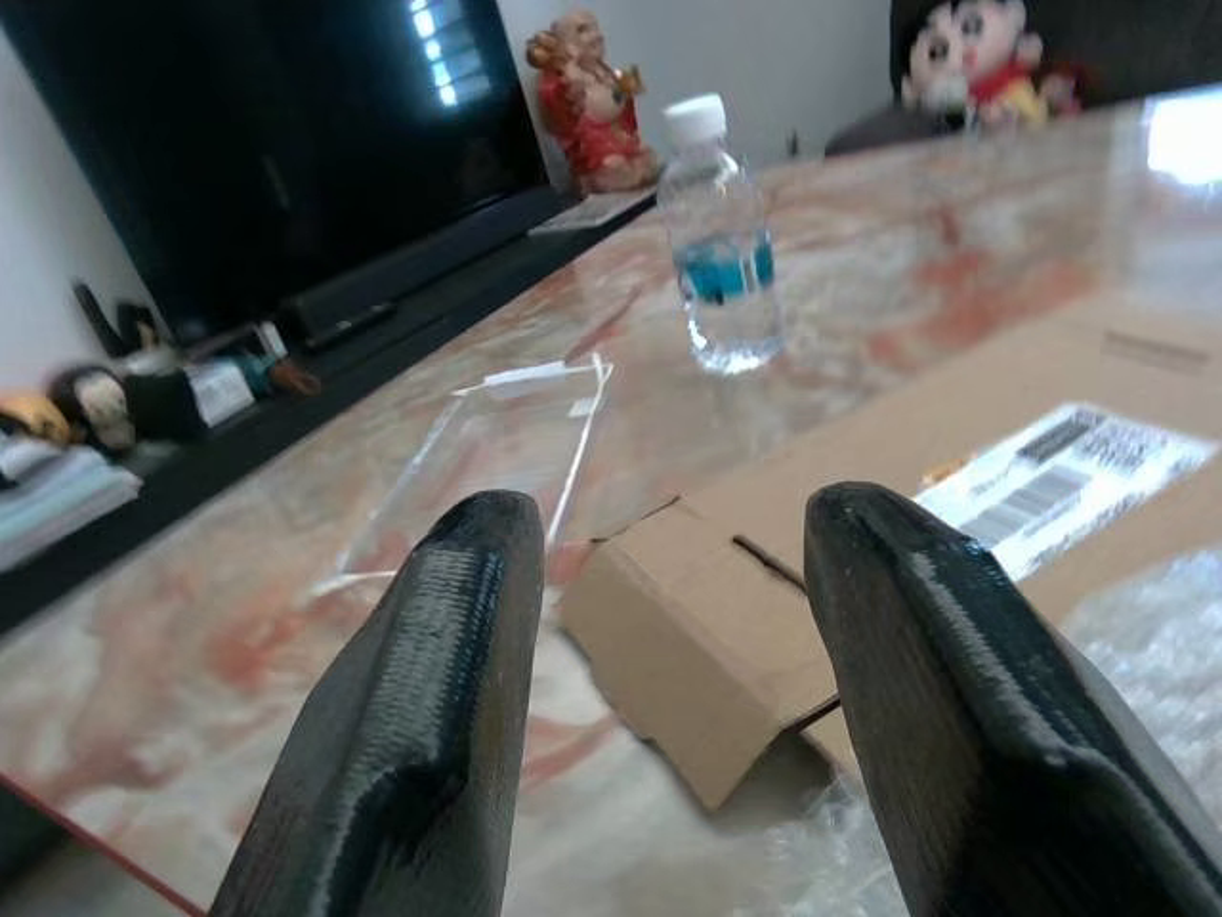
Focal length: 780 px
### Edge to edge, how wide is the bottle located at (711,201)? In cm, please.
Approx. 4.9 cm

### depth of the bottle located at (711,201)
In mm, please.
Approx. 385 mm

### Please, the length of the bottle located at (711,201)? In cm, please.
Approx. 13.8 cm

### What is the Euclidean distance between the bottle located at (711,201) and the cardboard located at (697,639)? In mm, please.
Approx. 242 mm

